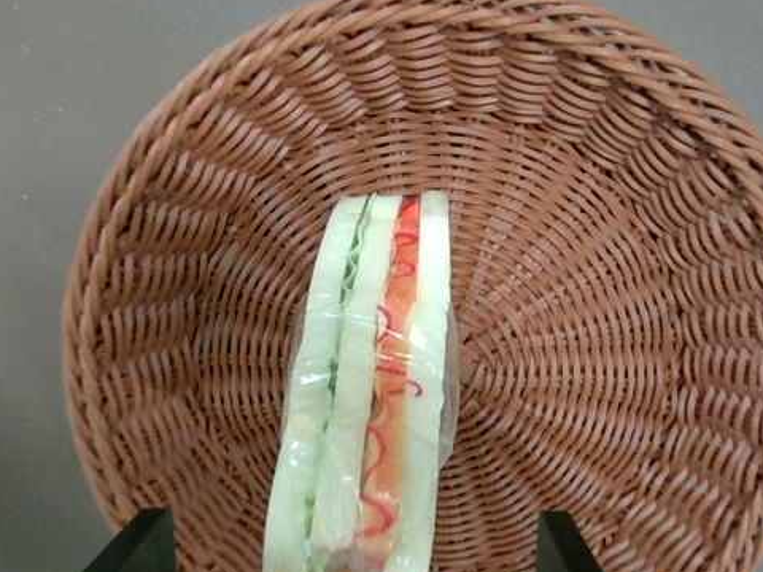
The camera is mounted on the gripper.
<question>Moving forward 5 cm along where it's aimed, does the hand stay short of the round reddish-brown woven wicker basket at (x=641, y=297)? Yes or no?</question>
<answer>yes</answer>
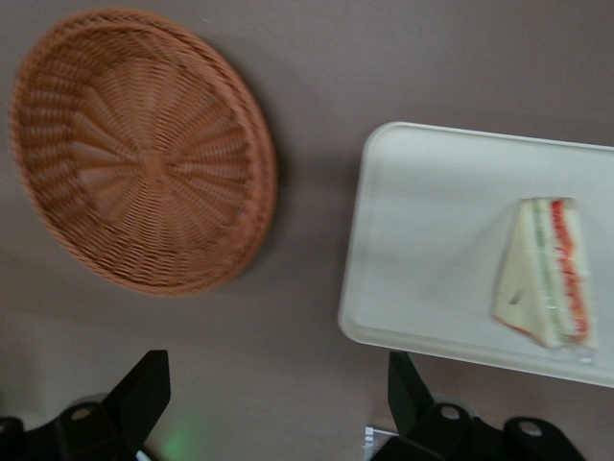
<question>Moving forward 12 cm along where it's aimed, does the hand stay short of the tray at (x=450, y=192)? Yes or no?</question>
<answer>yes</answer>
